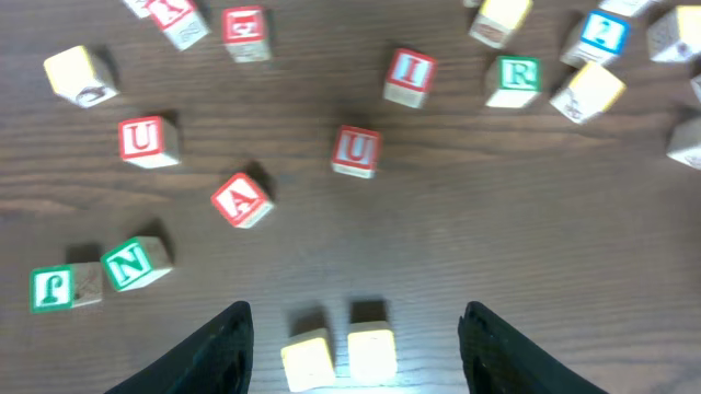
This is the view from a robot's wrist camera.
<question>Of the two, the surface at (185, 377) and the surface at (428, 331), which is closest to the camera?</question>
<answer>the surface at (185, 377)</answer>
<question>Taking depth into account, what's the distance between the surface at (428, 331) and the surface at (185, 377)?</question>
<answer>9.4 in</answer>
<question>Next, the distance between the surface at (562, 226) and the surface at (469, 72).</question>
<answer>5.8 in</answer>
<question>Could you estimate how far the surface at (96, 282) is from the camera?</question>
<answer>10.7 in</answer>
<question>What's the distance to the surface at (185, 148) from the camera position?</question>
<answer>11.5 in</answer>
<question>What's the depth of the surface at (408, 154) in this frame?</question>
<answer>11.5 in</answer>
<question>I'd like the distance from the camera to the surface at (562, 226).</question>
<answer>11.1 in</answer>
